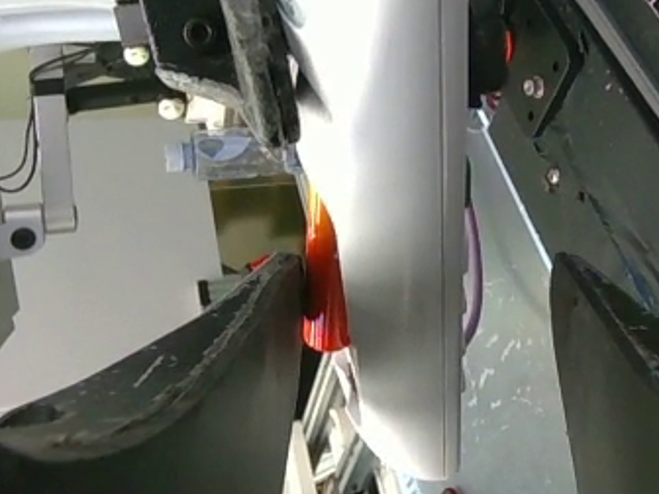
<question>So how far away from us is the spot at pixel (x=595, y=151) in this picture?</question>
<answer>roughly 40.3 cm</answer>
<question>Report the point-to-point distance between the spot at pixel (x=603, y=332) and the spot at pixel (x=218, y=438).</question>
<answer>roughly 4.9 cm</answer>
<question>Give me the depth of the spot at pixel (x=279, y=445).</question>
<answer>roughly 12.3 cm</answer>
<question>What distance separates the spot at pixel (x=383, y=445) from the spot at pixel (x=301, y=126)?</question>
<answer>roughly 7.1 cm</answer>
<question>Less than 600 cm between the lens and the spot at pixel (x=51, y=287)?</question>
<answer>yes</answer>
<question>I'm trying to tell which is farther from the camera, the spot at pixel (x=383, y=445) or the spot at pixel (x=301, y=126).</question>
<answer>the spot at pixel (x=383, y=445)</answer>
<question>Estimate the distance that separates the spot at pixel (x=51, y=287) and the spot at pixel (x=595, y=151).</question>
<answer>roughly 226.2 cm</answer>
